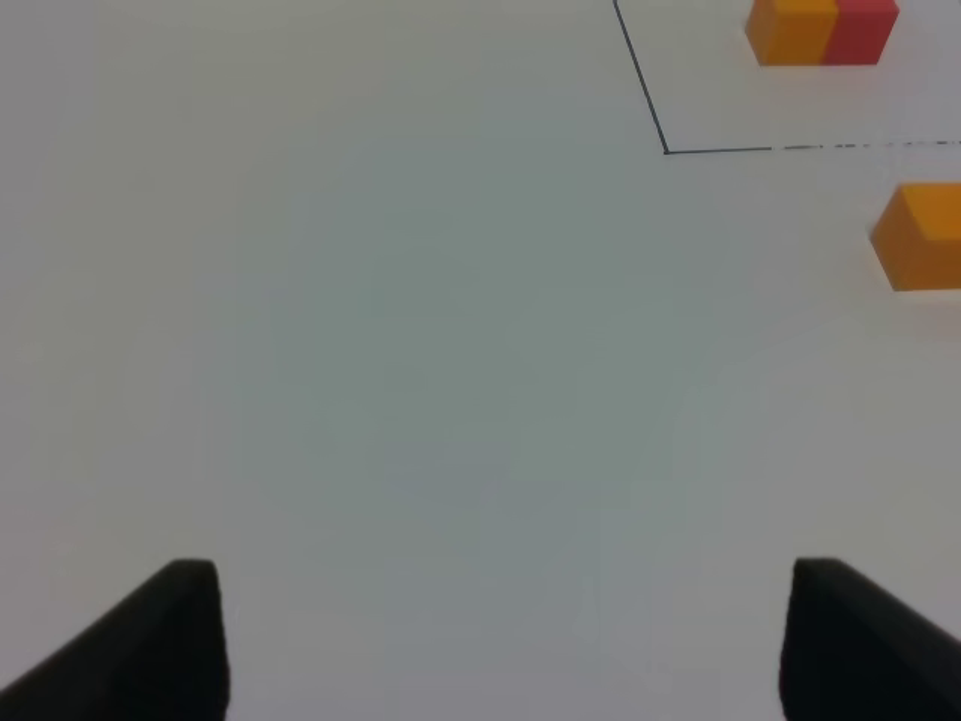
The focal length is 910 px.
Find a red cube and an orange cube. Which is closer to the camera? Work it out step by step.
Red cube: at (865, 21), depth ≈ 55.4 cm
Orange cube: at (916, 236), depth ≈ 43.9 cm
Comparison: 43.9 < 55.4
Answer: orange cube
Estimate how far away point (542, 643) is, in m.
0.344
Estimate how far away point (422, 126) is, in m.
0.527
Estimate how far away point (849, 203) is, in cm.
49.5
